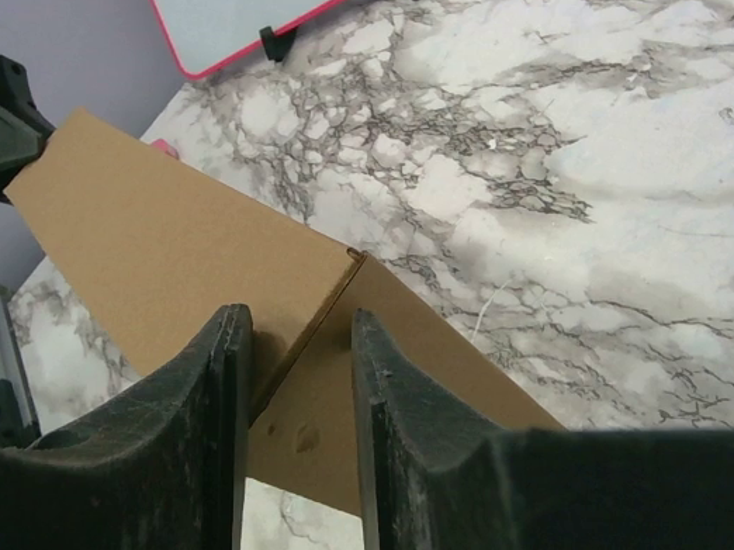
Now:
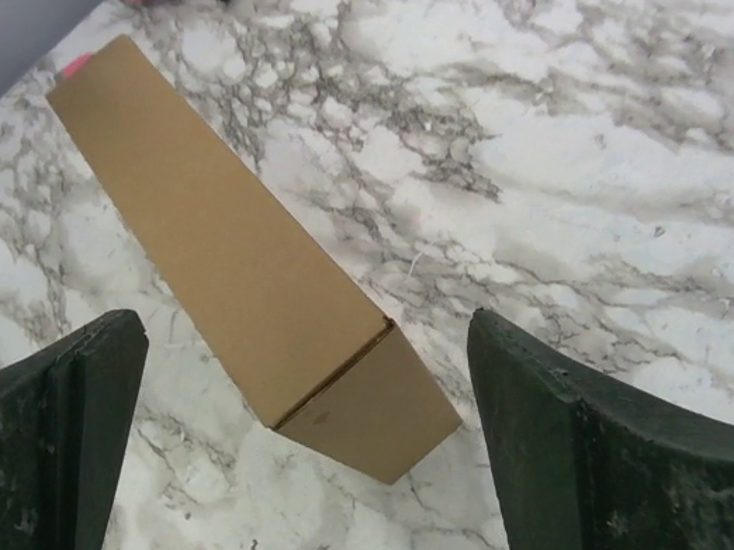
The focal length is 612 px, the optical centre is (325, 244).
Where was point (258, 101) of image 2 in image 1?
[309, 154]
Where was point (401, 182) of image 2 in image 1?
[462, 216]
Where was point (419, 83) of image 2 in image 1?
[480, 97]
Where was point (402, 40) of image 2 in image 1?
[459, 54]
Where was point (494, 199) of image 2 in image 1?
[582, 218]
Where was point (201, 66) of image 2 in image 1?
[257, 131]
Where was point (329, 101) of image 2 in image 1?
[381, 139]
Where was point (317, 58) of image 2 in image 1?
[368, 96]
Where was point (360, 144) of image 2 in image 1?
[415, 179]
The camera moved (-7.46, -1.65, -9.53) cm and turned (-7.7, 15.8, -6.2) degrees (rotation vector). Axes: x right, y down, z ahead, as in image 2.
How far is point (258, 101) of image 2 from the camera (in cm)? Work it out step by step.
Match in image 1: (309, 154)
Lens distortion: small
With the camera's turn undone = (309, 154) rotated by (7.7, -15.8, 6.2) degrees = (147, 50)
Parallax in x = 147 - 258 = -111 px
Pixels from centre = 147 - 325 = -178 px
Depth = (focal length * move right - pixels from centre * move ahead) / parallax = (612 * (-7.46) - (-178) * (-9.53)) / (-111) = (-4565.52 - 1696.34) / (-111) = -6261.86 / (-111) = 56.4 cm
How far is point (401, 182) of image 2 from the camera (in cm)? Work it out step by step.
Match in image 1: (462, 216)
Lens distortion: small
With the camera's turn undone = (462, 216) rotated by (7.7, -15.8, 6.2) degrees = (298, 140)
Parallax in x = 298 - 401 = -103 px
Pixels from centre = 298 - 325 = -27 px
Depth = (focal length * move right - pixels from centre * move ahead) / parallax = (612 * (-7.46) - (-27) * (-9.53)) / (-103) = (-4565.52 - 257.31) / (-103) = -4822.83 / (-103) = 46.8 cm
